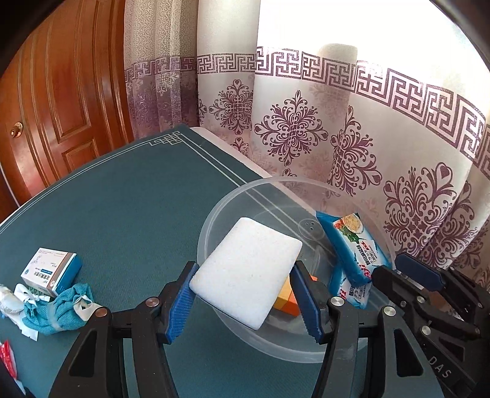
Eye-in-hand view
What's the white sponge at 242,278's width (inches)?
1.7 inches.

Checking: how far is the white sponge at 242,278 from my camera right now (inches)?
3.8 inches.

Give an estimate of the distance between the white sponge at 242,278 and the bowl at 283,203. Report lengths in inches.
7.3 inches.

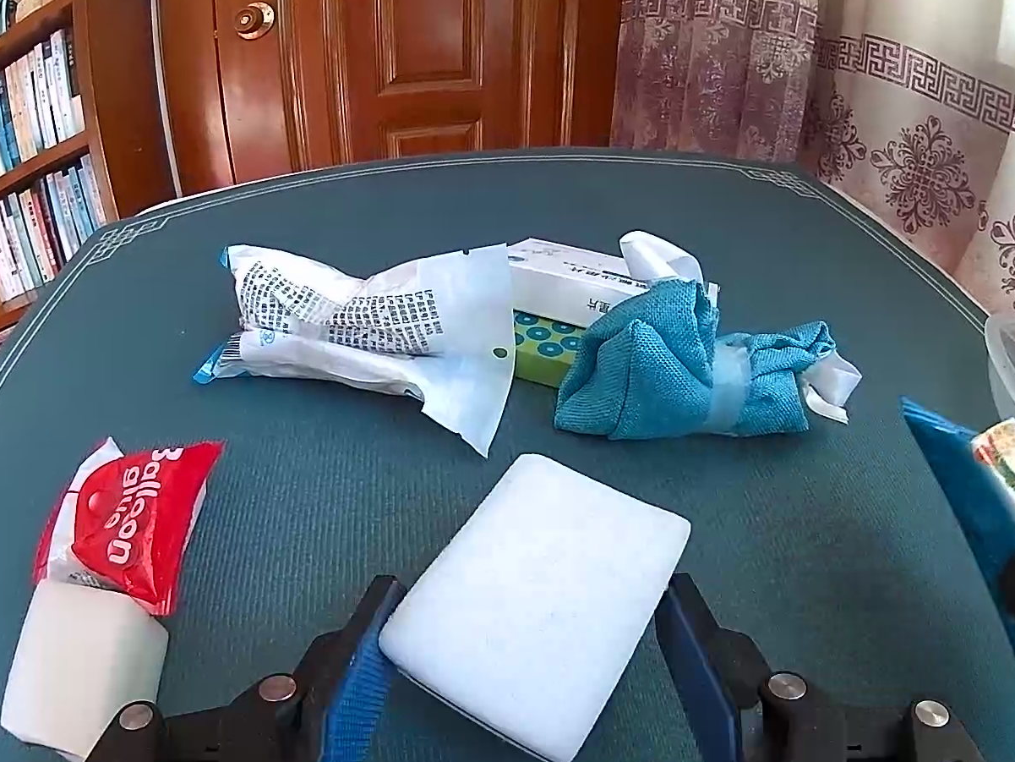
What's the white sponge block at 525,622's width (inches)?
1.7 inches.

Checking: how far is the red-and-white tissue pack at 121,527 from my camera right now (inches)?
4.8 inches.

Give an estimate of the distance between the white sponge block at 525,622 and the red-and-white tissue pack at 121,527. Report lengths in inches.
5.0 inches.

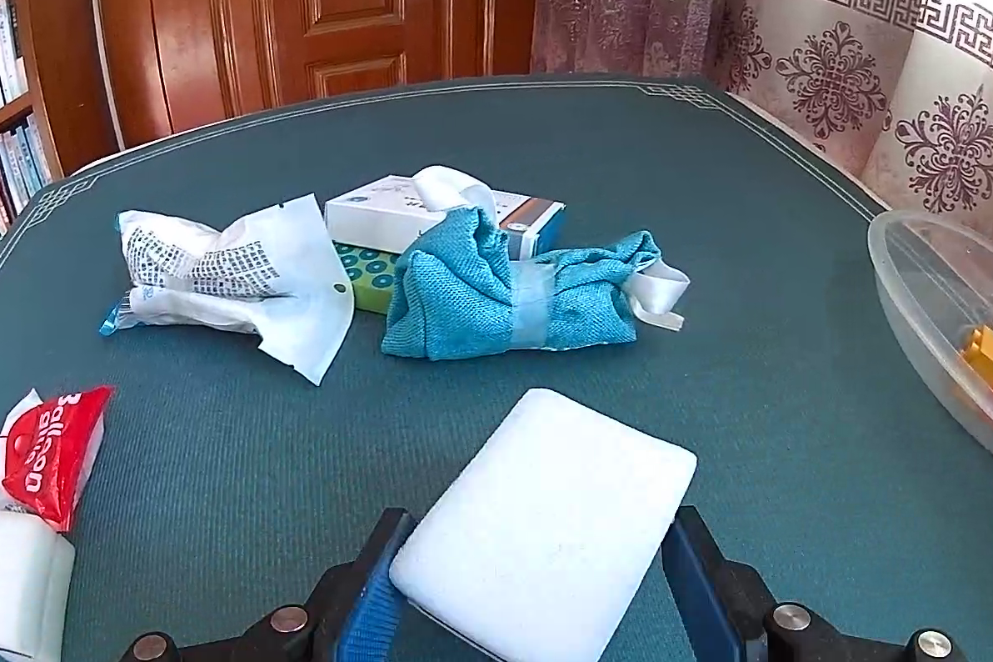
Checking: how far is the white sponge block at 533,554 from my camera right now (inches)?
3.8 inches.

Give an estimate of the distance between the white box at 385,216 and the bowl at 945,283. Report lengths in inches.
14.4 inches.

